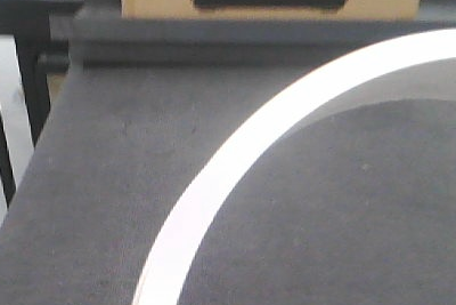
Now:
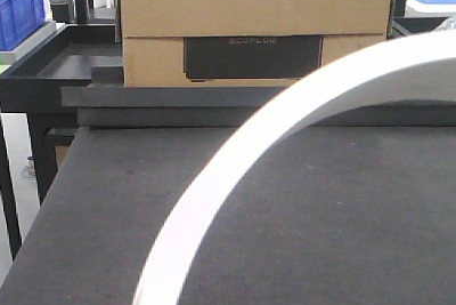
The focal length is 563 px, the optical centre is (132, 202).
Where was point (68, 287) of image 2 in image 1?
[59, 270]
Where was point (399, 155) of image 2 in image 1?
[432, 106]
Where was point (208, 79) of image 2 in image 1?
[219, 8]
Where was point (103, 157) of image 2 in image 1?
[98, 102]
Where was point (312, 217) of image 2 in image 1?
[335, 184]
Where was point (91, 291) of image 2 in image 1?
[85, 276]
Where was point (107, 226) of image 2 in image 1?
[103, 192]
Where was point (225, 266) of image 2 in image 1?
[236, 247]
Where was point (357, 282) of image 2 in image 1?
[386, 270]
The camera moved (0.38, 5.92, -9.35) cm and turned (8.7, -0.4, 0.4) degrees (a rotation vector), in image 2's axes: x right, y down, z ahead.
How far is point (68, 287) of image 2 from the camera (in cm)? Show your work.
In image 1: (59, 270)
Lens distortion: small
Without the rotation = (59, 270) rotated by (-8.7, 0.4, -0.4) degrees = (62, 359)
Disparity in y = 359 - 287 = 72 px
Pixels from centre = 359 - 202 = 157 px
Depth = (focal length × move down - pixels from centre × move ahead) / disparity = (563 × 5.92 - 157 × (-9.35)) / 72 = (3332.96 - (-1467.95)) / 72 = 4800.91 / 72 = 66.7 cm
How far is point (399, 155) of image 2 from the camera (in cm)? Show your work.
In image 1: (432, 106)
Lens distortion: small
Without the rotation = (432, 106) rotated by (-8.7, 0.4, -0.4) degrees = (432, 190)
Disparity in y = 190 - 155 = 35 px
Pixels from centre = 190 - 202 = -12 px
Depth = (focal length × move down - pixels from centre × move ahead) / disparity = (563 × 5.92 - (-12) × (-9.35)) / 35 = (3332.96 - 112.2) / 35 = 3220.76 / 35 = 92.0 cm
